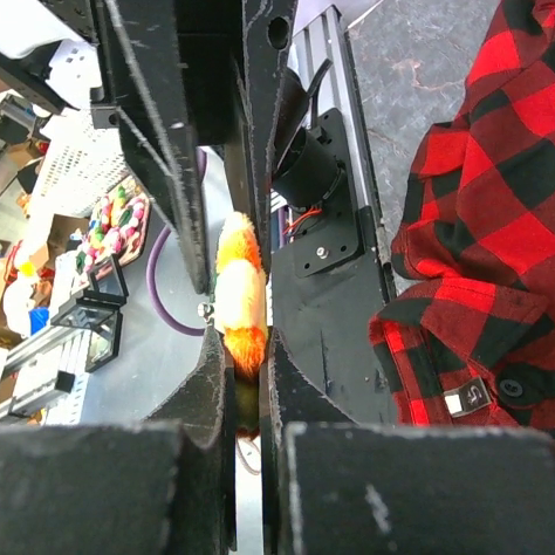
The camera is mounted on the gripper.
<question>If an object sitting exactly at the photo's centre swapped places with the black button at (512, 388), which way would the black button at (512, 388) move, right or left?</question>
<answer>left</answer>
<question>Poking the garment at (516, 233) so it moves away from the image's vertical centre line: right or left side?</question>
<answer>left</answer>
